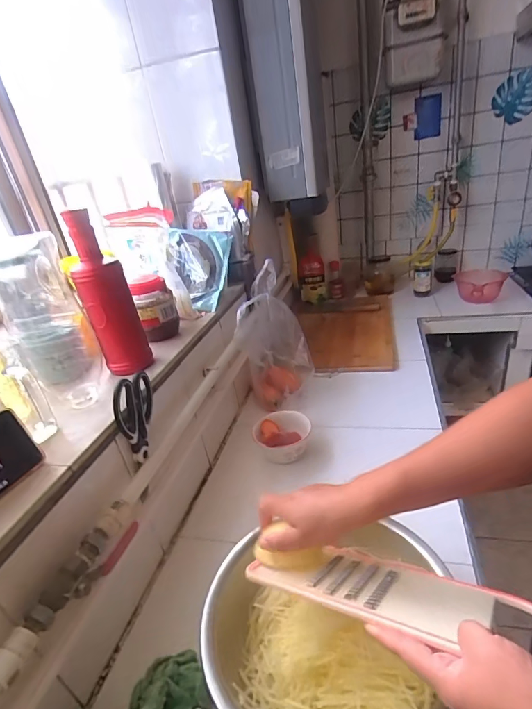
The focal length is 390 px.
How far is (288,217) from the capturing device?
1.354m

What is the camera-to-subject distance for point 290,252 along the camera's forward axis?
139.8 centimetres

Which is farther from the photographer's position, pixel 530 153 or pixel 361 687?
pixel 530 153

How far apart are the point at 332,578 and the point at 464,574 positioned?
260 millimetres

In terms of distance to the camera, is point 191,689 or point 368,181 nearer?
point 191,689

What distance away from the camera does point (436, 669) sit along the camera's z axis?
0.845 feet

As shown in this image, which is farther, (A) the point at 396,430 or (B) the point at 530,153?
(B) the point at 530,153

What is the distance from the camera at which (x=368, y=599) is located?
33.3 centimetres

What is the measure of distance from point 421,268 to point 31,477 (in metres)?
1.361

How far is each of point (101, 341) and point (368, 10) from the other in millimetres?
1449

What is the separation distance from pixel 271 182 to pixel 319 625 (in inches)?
41.68

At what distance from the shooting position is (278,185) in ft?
3.698

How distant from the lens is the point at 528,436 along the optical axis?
1.032 feet

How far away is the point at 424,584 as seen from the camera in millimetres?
359

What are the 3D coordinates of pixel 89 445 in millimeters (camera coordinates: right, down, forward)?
(-210, 109, 468)

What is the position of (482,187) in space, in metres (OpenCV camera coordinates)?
(0.823, -0.633, 1.495)

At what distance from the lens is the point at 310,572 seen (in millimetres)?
384

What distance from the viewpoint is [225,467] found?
2.388 feet

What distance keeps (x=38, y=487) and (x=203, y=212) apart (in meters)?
0.801

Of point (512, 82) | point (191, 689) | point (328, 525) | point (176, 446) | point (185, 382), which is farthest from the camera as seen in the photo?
point (512, 82)

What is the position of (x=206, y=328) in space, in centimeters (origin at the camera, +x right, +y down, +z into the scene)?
(-11.9, -5.0, 79.4)

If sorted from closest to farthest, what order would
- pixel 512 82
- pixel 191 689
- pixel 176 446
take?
pixel 191 689 → pixel 176 446 → pixel 512 82

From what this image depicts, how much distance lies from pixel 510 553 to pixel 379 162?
4.818 feet
